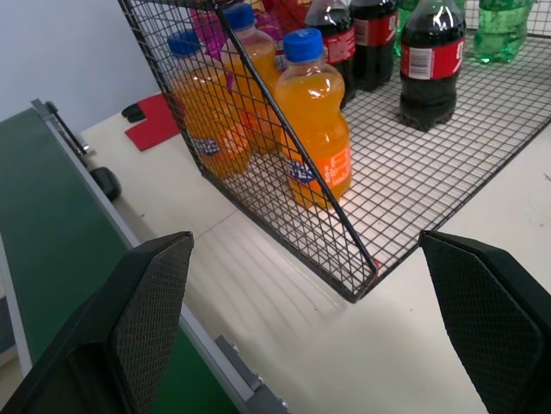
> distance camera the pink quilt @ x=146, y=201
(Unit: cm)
not in this picture
